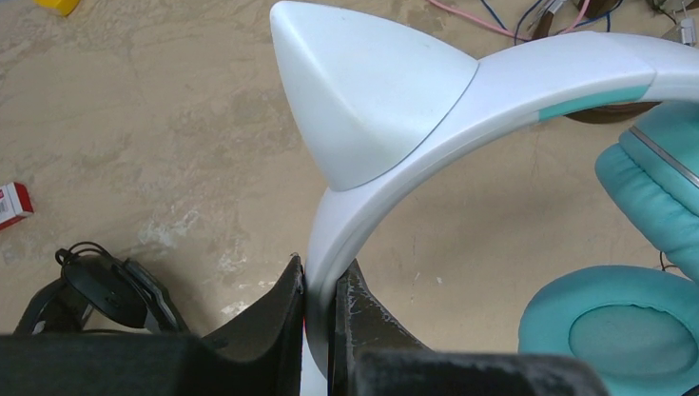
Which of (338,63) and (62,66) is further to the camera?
(62,66)

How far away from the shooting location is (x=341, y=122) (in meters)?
0.10

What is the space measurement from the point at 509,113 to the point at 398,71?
2.6 cm

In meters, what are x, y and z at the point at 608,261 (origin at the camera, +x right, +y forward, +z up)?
(0.252, 0.394, -0.062)

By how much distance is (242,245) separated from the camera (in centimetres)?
41.8

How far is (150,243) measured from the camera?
0.42 m

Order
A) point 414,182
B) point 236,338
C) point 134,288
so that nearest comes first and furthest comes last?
point 236,338 < point 414,182 < point 134,288

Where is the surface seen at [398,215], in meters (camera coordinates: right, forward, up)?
(0.049, 0.416, -0.018)

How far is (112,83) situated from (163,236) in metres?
0.19

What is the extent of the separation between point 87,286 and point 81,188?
14.9 cm

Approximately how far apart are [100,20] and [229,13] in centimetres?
15.9

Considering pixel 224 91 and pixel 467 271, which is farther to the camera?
pixel 224 91

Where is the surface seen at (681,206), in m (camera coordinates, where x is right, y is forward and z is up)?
(0.090, 0.109, -0.002)

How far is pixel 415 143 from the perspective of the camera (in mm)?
92

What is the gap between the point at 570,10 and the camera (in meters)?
0.44

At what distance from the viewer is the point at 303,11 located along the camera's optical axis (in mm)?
95

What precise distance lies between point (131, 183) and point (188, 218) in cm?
7.7

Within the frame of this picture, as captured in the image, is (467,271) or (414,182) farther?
(467,271)

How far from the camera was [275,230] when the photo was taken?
1.376ft

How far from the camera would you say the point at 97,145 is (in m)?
0.45

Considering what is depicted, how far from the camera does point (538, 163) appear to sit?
41.9cm

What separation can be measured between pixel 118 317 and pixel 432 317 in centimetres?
27.9

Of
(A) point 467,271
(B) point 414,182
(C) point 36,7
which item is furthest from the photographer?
(C) point 36,7
